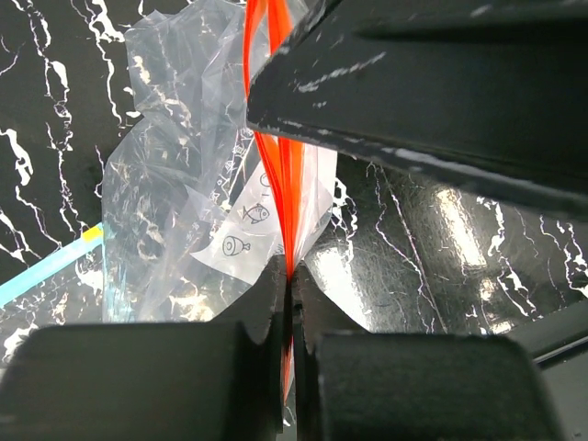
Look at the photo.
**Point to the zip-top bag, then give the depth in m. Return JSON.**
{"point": [175, 184], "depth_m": 0.316}

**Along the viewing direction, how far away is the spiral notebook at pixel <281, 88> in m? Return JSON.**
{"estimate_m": null}

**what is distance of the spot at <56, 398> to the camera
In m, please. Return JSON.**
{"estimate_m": 0.031}

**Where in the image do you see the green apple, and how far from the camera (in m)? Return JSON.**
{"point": null, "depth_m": null}

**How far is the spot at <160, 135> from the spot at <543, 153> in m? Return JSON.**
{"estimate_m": 0.318}

